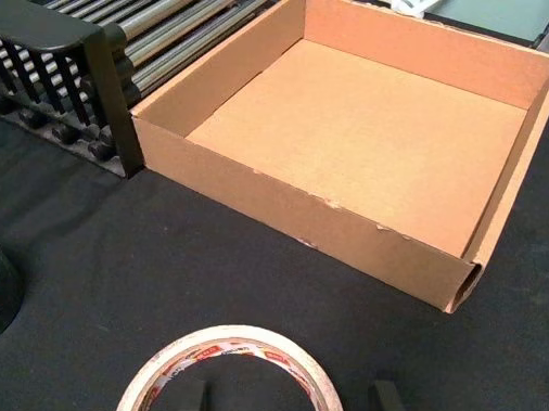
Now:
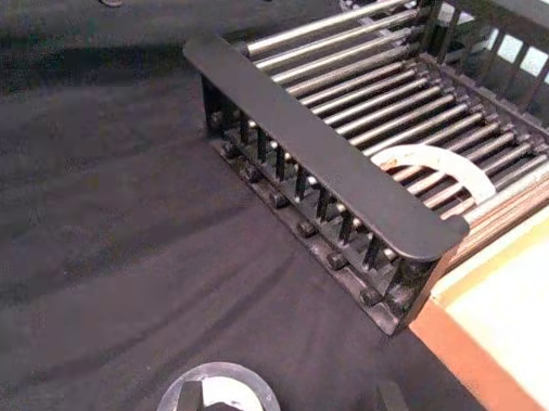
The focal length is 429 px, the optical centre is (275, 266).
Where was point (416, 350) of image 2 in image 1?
[154, 183]
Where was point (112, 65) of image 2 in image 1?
out of view
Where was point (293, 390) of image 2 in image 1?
[35, 248]
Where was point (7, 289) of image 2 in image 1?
out of view
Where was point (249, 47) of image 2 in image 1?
out of view
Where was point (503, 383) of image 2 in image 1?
[211, 163]
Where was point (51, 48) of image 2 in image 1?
out of view
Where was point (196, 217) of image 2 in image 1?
out of view
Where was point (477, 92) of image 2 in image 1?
out of view
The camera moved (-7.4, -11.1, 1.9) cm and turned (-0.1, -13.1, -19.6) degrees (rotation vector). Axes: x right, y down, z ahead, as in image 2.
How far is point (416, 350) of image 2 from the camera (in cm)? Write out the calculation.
In image 1: (154, 183)
Lens distortion: small
With the camera's turn undone = (154, 183) rotated by (0.1, 13.1, 19.6) degrees = (287, 166)
Disparity in y = 166 - 350 = -184 px
Pixels from centre = 166 - 266 = -100 px
Depth = (focal length * move down - pixels from centre * move ahead) / disparity = (429 * (-11.1) - (-100) * 1.9) / (-184) = (-4761.9 - (-190)) / (-184) = -4571.9 / (-184) = 24.8 cm
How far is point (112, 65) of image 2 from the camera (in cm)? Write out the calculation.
In image 1: out of view, so can't triangulate
Estimated depth ~ 42.3 cm
